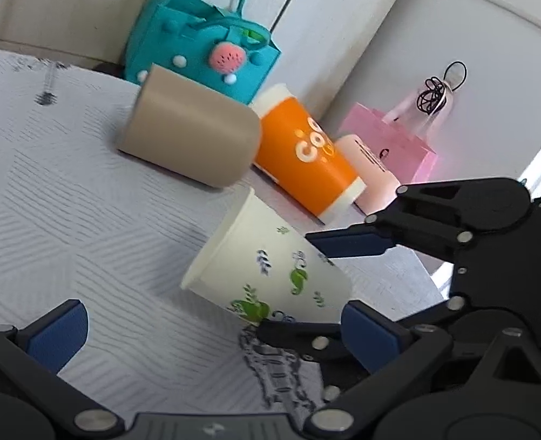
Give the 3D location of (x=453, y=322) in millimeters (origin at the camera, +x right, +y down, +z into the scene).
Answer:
(75, 41, 147)

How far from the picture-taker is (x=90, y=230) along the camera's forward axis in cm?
23.2

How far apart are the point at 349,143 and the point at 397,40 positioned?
84.1cm

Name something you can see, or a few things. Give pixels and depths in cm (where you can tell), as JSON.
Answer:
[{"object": "pink bag", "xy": [395, 140], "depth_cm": 101.5}, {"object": "orange cup", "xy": [306, 154], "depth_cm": 38.2}, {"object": "tan cup", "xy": [190, 135], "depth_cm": 29.6}, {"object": "teal handbag", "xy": [200, 38], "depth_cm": 72.4}, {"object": "pink cup", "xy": [371, 175]}]

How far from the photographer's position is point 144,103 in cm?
27.1

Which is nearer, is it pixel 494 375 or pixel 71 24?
pixel 494 375

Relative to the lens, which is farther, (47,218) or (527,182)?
(527,182)

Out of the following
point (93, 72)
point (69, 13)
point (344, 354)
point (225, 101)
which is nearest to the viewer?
point (344, 354)

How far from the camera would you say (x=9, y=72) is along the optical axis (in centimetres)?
30.0

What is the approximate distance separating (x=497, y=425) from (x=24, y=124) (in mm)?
329

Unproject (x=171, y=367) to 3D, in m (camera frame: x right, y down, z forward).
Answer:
(-0.050, 0.078, 0.197)

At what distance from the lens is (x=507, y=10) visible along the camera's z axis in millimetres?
821

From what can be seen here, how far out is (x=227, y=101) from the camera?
0.317 m

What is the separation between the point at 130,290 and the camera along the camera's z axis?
0.219m

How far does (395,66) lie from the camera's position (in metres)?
1.138

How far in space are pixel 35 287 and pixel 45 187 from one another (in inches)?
3.26

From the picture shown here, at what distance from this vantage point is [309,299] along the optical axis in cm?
20.3

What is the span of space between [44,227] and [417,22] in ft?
3.967
